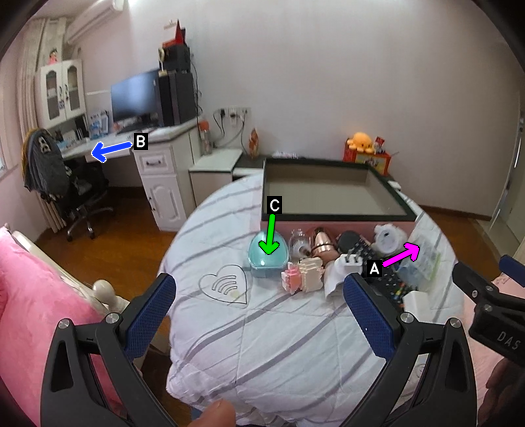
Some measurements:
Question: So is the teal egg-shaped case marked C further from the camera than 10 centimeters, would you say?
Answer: yes

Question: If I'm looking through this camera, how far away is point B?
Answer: about 107.0 centimeters

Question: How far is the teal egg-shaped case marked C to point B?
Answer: about 154.5 centimeters

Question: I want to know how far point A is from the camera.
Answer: about 23.8 centimeters

